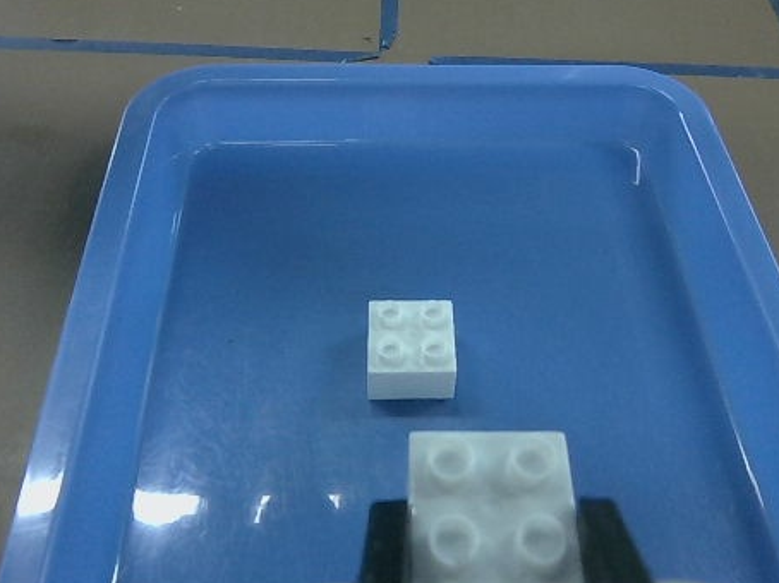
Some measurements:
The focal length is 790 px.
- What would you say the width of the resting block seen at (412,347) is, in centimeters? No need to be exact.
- 3 centimeters.
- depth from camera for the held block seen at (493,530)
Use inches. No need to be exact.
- 6 inches.
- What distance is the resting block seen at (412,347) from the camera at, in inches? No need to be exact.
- 11 inches.
